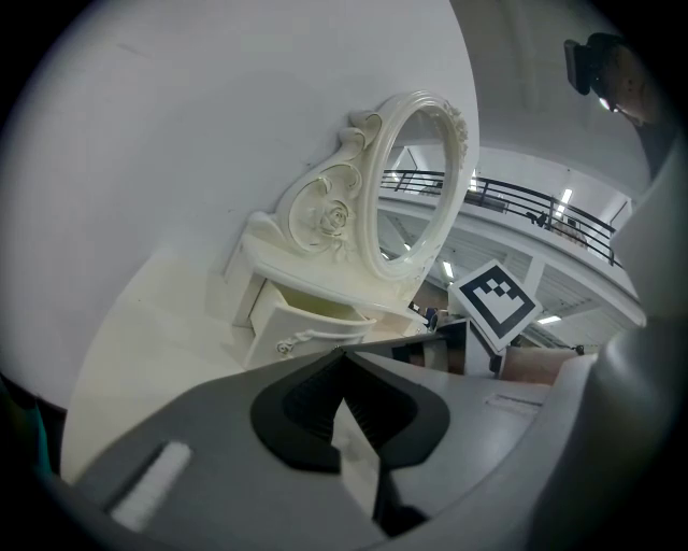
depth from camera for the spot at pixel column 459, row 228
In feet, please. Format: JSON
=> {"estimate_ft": 8.0}
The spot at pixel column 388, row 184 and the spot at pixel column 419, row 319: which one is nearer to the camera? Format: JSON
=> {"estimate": "spot at pixel column 419, row 319"}
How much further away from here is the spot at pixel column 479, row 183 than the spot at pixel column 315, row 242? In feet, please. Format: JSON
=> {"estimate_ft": 6.9}
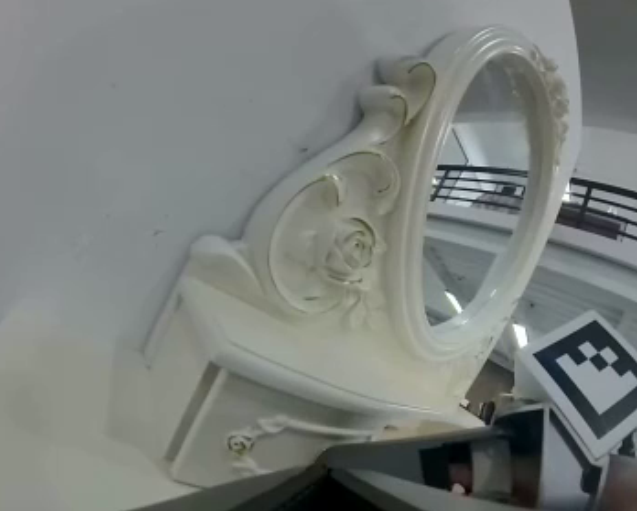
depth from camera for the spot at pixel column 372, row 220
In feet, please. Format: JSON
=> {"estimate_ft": 1.0}
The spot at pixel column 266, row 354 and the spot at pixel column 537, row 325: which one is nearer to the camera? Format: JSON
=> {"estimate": "spot at pixel column 266, row 354"}
